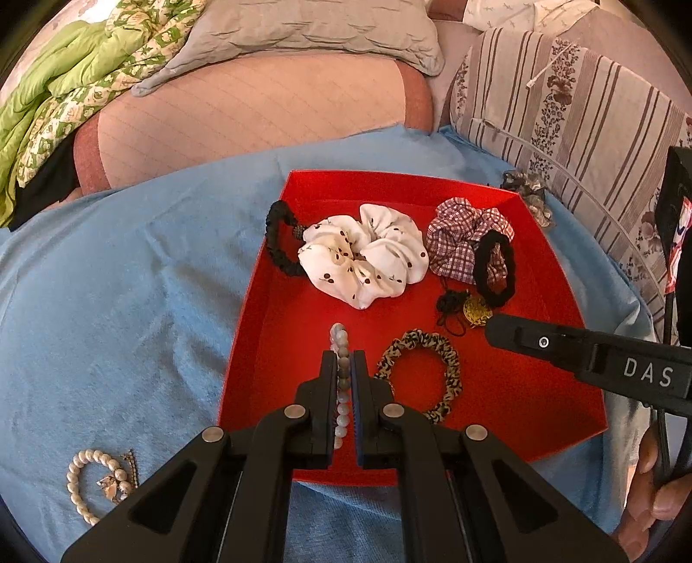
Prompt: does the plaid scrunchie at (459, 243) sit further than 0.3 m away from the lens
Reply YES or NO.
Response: NO.

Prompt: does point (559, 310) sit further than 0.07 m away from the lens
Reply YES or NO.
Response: YES.

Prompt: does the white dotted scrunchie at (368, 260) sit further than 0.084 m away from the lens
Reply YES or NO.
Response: YES.

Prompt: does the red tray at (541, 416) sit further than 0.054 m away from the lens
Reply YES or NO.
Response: YES.

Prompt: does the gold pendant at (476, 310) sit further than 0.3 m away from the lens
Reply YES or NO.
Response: NO.

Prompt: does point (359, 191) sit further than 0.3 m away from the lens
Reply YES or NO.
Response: NO.

